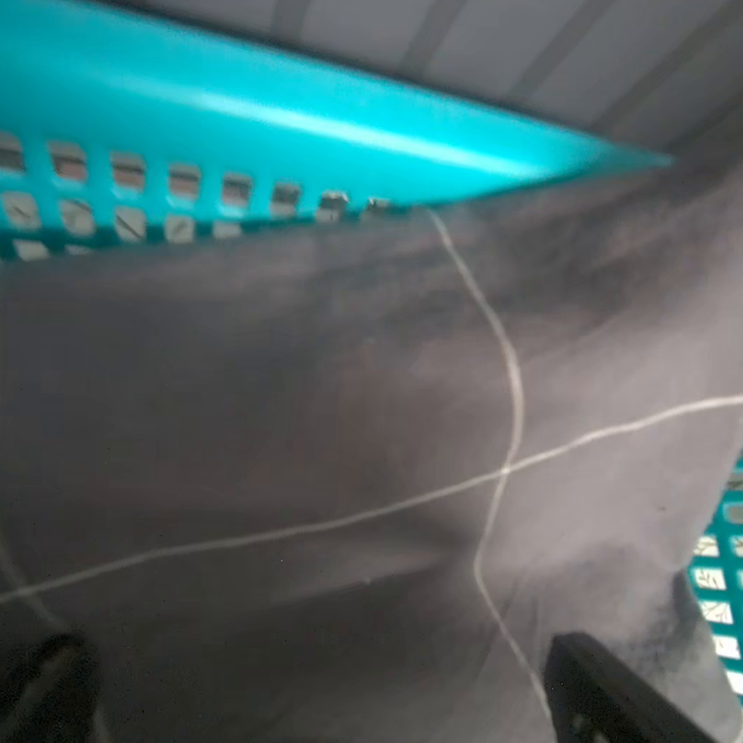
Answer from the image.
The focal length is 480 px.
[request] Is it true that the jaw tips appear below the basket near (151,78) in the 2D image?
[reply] Yes
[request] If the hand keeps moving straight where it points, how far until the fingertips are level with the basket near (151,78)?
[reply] 0.029 m
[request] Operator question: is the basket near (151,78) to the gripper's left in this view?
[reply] Yes
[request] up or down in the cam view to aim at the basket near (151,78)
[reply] Up
